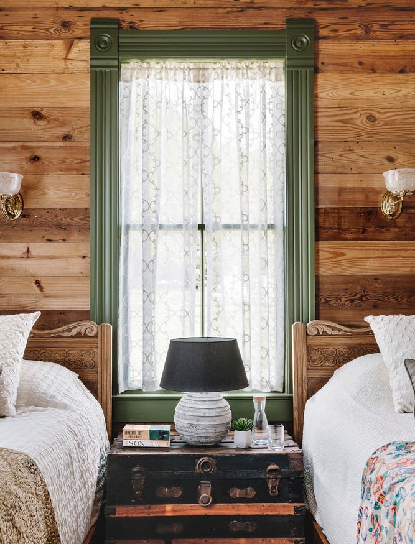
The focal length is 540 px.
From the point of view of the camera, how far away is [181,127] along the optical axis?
2.76m

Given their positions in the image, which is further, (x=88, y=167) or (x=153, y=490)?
(x=88, y=167)

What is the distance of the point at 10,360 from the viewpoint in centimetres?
217

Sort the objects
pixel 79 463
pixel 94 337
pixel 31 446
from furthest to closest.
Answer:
pixel 94 337 → pixel 79 463 → pixel 31 446

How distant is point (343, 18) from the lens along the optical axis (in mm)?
2814

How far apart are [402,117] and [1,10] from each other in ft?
6.88

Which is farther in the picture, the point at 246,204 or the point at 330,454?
the point at 246,204

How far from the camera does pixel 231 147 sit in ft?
9.03

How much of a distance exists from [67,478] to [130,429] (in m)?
0.47

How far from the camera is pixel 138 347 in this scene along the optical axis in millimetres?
2688

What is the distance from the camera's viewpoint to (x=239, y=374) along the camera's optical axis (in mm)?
2167

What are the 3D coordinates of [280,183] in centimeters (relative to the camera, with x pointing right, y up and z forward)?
(37, 45, 276)

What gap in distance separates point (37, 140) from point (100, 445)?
1.53 meters

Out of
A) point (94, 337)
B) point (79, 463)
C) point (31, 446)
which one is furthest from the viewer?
point (94, 337)

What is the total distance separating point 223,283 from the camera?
2703 millimetres

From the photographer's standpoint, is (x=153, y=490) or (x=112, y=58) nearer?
(x=153, y=490)

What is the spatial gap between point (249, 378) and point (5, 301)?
1280mm

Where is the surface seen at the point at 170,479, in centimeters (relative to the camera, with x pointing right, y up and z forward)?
(-15, -83, 214)

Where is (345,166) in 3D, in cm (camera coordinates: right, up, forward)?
(69, 53, 278)

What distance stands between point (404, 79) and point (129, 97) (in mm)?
1393

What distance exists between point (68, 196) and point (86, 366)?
33.6 inches

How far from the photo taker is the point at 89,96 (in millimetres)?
2759

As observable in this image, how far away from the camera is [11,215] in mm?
2681
